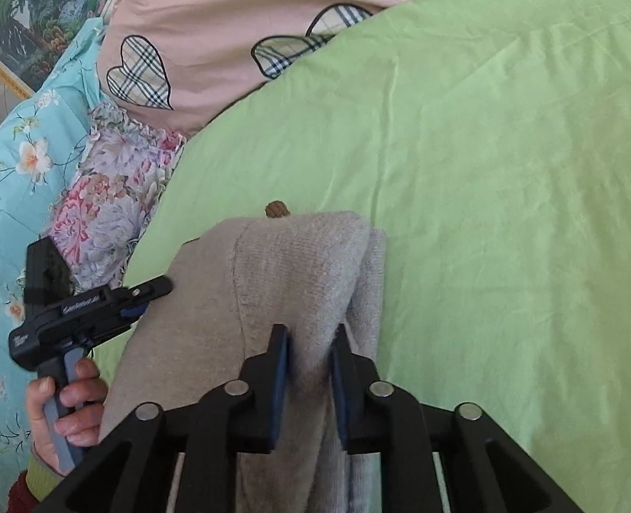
<question>what's the real distance the point at column 434, row 84 to the point at column 301, row 423
I need it in millimetres. Digits only.</question>
<answer>260</answer>
<question>For my depth test, please say which of the point at column 105, row 374 and the point at column 396, row 481 is the farther object.</question>
<answer>point at column 105, row 374</answer>
<question>Distance, the point at column 288, row 443 to the point at column 554, row 179, in millimetres? Digits only.</question>
<answer>200</answer>
<question>distance camera the point at column 434, row 84
I need it in millimetres. Digits only.</question>
<answer>207</answer>
<question>Not the pixel distance, the real one: how far is the point at column 396, row 481 from the point at column 224, row 107, in millimetres? Digits only.</question>
<answer>564</answer>
<question>Is the point at column 224, row 107 less than 1000 millimeters from the camera?</question>
<answer>yep</answer>
<question>Quick one: depth of the point at column 288, row 443, in millimetres? Digits only.</question>
<answer>102</answer>
<question>does the camera sit more than 70 millimeters from the point at column 554, row 179</question>
<answer>yep</answer>
